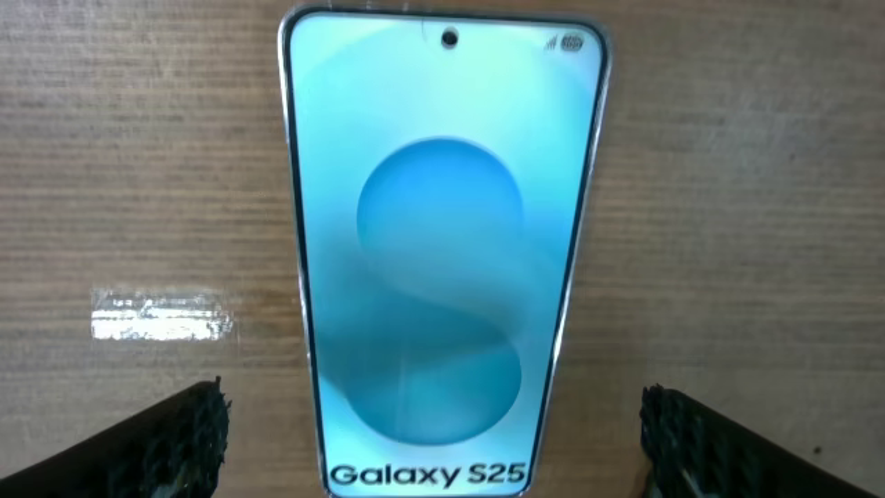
The distance from the gripper fingertips to the phone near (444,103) is what?
A. 6.7cm
B. 4.6cm
=> A
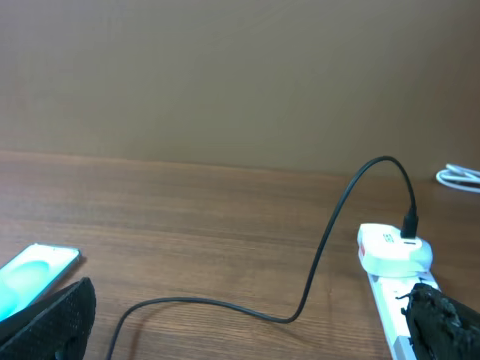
The distance from the gripper fingertips to the phone is what?
A. 35.0cm
B. 58.5cm
=> A
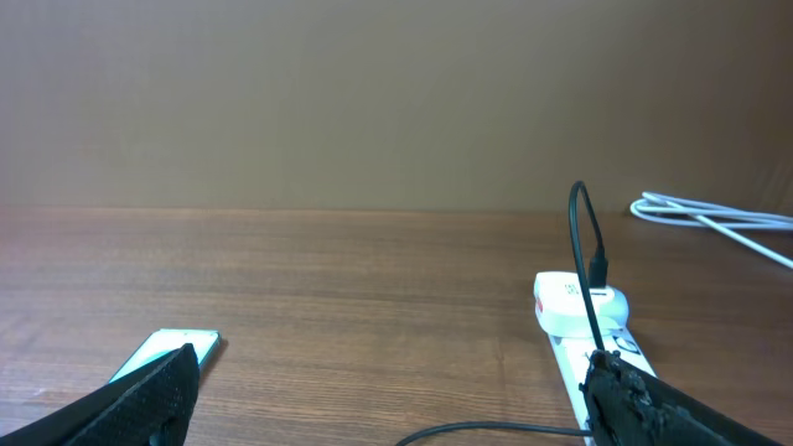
The distance from the gripper fingertips to the phone is what?
A. 35.4cm
B. 54.9cm
C. 85.2cm
=> A
